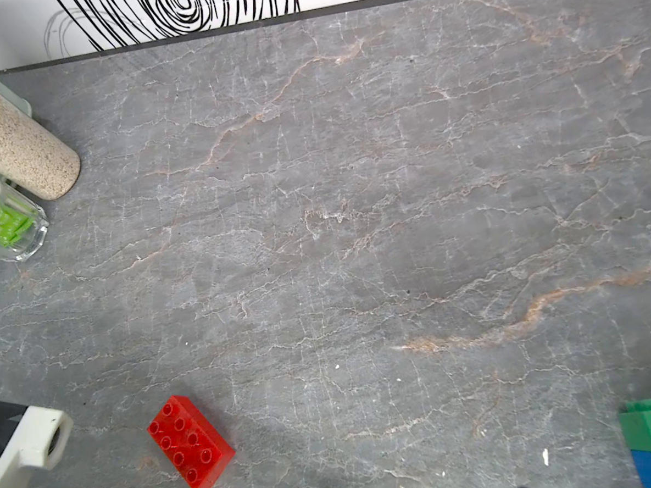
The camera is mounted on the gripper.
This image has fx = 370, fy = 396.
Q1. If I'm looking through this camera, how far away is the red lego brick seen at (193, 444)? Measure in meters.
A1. 0.270 metres

